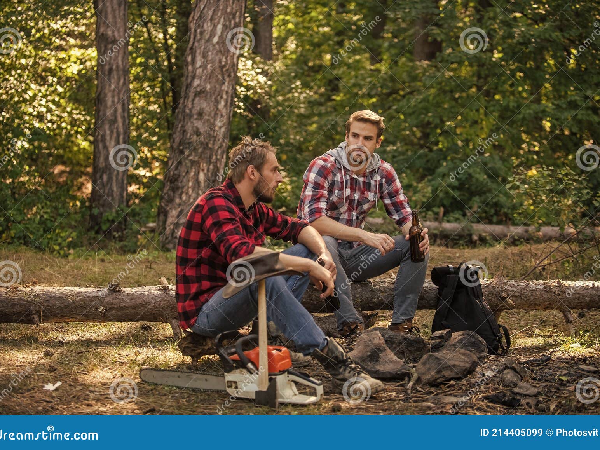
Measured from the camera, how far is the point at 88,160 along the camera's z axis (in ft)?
36.0

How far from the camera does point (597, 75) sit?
10.3m

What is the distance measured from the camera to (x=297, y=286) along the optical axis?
4.42 metres

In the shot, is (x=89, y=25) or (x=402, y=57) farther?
(x=402, y=57)

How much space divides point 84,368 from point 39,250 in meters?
4.49

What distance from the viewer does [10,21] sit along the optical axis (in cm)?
919

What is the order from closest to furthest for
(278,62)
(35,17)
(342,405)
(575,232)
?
(342,405) → (575,232) → (35,17) → (278,62)

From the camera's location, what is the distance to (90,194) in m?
9.49

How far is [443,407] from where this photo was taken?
3540mm

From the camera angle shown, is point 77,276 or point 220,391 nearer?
point 220,391

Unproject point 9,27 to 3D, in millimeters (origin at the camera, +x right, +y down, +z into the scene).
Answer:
(-4092, -2787, 9157)

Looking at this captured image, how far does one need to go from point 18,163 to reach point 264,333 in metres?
6.84

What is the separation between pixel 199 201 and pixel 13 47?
6714 mm

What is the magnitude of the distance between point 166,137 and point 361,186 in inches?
251

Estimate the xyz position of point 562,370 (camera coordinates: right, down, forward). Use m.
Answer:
(1.67, 0.92, 4.12)

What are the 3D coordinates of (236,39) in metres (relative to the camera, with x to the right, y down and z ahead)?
(-0.80, -2.31, 8.09)

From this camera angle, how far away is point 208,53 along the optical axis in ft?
26.3

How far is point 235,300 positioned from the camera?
3816mm

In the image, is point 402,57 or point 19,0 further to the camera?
point 402,57

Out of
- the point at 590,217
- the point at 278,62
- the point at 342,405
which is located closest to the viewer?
the point at 342,405

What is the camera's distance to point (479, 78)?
37.0 feet

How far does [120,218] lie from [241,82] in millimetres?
2902

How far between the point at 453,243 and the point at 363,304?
4738mm
